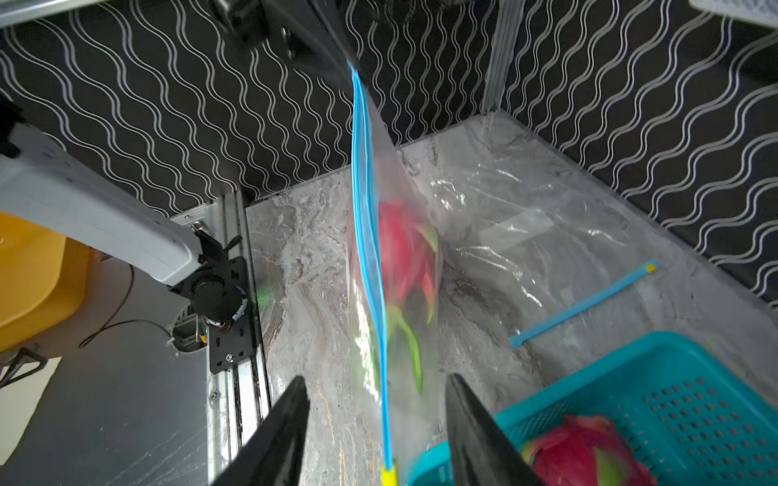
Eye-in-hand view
Operator: Give the vertical distance between the gripper's pointing direction and the teal basket at (695, 424) in the hand-mounted camera view. Roughly is fine.
Robot: Seen from the wrist camera, the teal basket at (695, 424) sits off the gripper axis vertically, at 22 cm down.
Operator: With 15 cm more along my pointing direction, would I still be short of the blue zip strip at (517, 339)? Write 1 for yes and 0 for no.
Robot: 1
Operator: How far forward of the tool tip is the teal basket at (695, 424), along the tool axis? Roughly is fine.
Robot: The forward distance from the fingertips along the gripper's axis to the teal basket at (695, 424) is 12 cm.
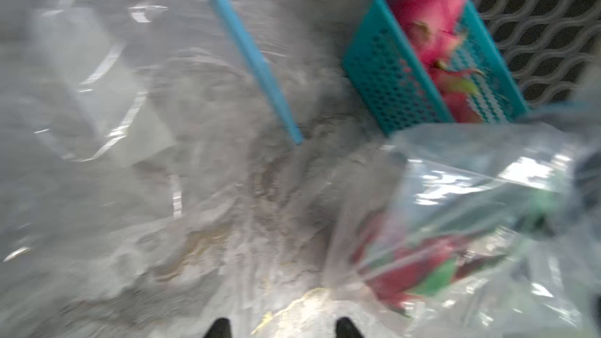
Operator: Give the vertical distance between the gripper's pointing direction and the teal plastic basket at (391, 80) in the hand-mounted camera view. Roughly is fine.
Robot: Seen from the wrist camera, the teal plastic basket at (391, 80) sits off the gripper axis vertically, at 8 cm up.
Operator: With 10 cm more along my pointing direction, would I still be short of the teal plastic basket at (391, 80)? Write 1 for yes and 0 for no.
Robot: 1
